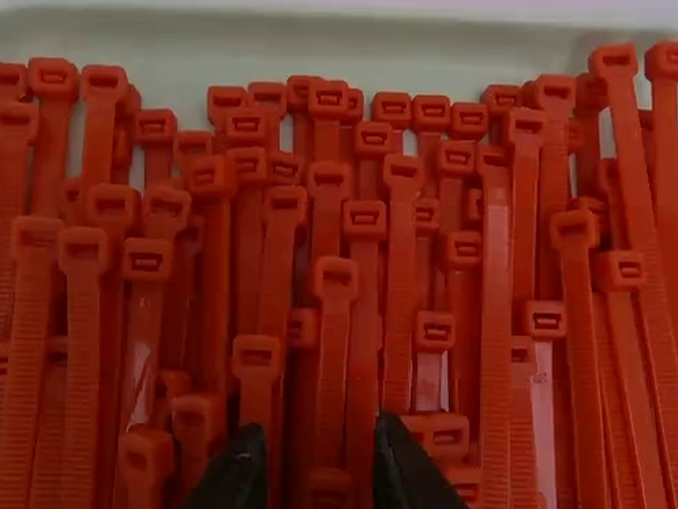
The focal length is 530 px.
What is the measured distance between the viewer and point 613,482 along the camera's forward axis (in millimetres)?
108

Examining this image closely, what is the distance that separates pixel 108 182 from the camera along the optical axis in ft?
0.36

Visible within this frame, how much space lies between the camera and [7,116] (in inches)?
4.37

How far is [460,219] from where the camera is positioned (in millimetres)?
124

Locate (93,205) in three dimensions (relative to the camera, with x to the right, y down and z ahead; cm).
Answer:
(-4.8, -1.0, 10.1)

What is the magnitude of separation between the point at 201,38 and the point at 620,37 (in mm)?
106

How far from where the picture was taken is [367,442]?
103mm

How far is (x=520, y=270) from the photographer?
0.12 meters

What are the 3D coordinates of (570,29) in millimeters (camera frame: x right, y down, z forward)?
(59, -57, 136)

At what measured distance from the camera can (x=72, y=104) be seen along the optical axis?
11.9 centimetres

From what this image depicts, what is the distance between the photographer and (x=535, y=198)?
12.2cm

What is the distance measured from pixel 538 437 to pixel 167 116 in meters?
0.11

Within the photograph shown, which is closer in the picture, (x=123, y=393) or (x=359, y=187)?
(x=123, y=393)

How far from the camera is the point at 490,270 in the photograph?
116mm

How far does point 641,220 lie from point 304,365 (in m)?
0.08

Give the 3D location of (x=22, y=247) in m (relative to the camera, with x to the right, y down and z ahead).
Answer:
(-0.059, -0.001, 0.097)

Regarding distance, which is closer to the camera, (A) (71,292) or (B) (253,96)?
(A) (71,292)

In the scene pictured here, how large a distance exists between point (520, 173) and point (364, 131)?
0.04m

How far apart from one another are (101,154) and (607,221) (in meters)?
0.11

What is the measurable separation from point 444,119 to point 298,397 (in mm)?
74

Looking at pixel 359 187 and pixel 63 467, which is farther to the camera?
pixel 359 187
